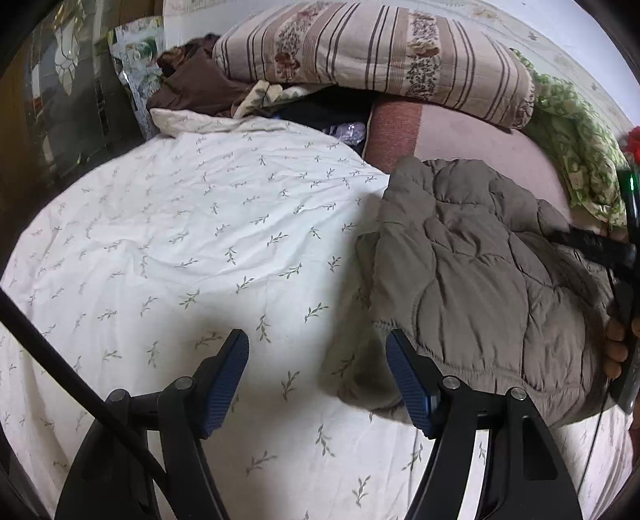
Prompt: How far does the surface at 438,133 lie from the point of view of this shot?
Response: 0.430 meters

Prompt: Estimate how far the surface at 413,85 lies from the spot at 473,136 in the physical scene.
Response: 0.168 meters

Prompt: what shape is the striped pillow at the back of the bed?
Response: long and rounded, like a bolster

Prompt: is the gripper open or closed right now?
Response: the gripper is open, with its jaws spread apart.

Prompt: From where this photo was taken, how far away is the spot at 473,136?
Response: 0.412 meters

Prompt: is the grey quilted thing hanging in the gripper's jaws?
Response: no, it's lying on the bed

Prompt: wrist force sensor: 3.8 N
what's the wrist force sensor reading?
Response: the wrist force sensor reads 3.8 N.

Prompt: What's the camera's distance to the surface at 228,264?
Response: 0.251 meters

